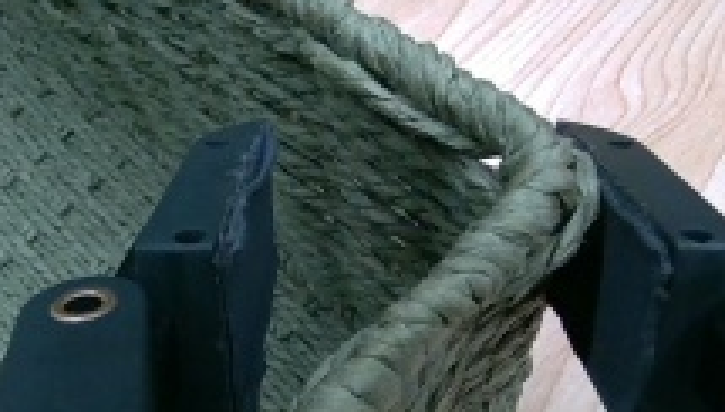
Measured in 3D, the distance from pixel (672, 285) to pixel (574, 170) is 2.3 cm.
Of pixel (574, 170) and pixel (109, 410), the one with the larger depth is pixel (574, 170).
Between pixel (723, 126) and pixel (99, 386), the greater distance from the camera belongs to pixel (723, 126).
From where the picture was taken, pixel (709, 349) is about 7.8 cm away.
